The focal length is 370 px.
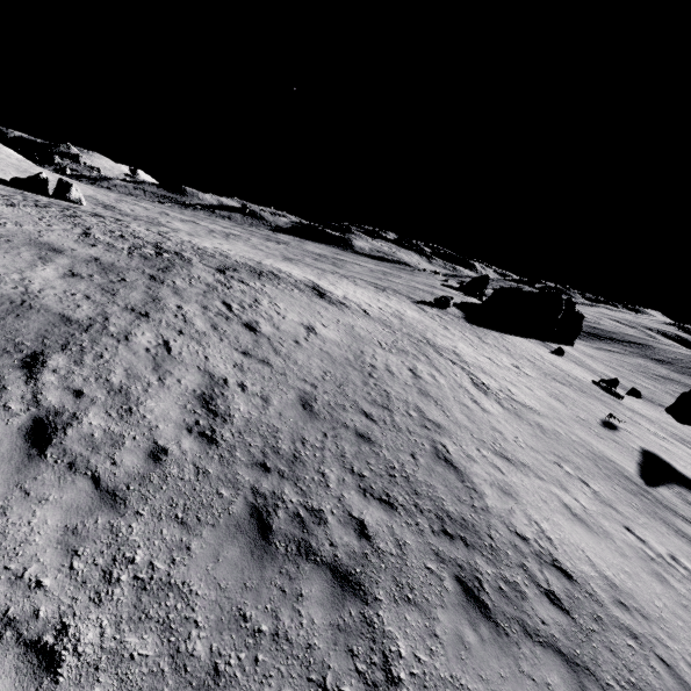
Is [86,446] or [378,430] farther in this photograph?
[378,430]

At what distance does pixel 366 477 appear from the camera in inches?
337

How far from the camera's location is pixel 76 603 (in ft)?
15.3

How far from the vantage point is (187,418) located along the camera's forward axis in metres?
8.25

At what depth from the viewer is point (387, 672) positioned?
5149 mm

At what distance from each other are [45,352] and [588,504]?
15530mm

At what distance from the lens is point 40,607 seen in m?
4.49

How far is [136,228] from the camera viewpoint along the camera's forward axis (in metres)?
27.7

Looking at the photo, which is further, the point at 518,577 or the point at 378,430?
the point at 378,430

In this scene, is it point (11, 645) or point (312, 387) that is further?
point (312, 387)

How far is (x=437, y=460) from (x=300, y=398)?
4.17 metres

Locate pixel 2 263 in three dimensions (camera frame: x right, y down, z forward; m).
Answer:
(-11.05, -2.64, 12.00)

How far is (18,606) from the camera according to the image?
4.42m

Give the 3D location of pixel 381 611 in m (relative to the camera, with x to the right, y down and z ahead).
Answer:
(0.57, 4.26, 5.89)

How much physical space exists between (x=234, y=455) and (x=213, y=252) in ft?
74.0

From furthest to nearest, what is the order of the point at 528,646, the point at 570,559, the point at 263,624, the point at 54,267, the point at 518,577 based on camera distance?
the point at 54,267 → the point at 570,559 → the point at 518,577 → the point at 528,646 → the point at 263,624

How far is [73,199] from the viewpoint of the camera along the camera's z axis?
37472mm

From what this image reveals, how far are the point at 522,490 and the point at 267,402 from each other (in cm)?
761

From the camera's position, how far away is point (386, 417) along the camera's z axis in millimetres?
11367

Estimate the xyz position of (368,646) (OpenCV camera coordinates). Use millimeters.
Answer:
(337, 4398, 5373)

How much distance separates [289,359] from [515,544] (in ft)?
26.9

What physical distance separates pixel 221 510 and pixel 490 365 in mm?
20951

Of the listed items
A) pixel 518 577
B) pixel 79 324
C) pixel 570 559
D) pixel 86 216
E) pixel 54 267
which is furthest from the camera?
pixel 86 216
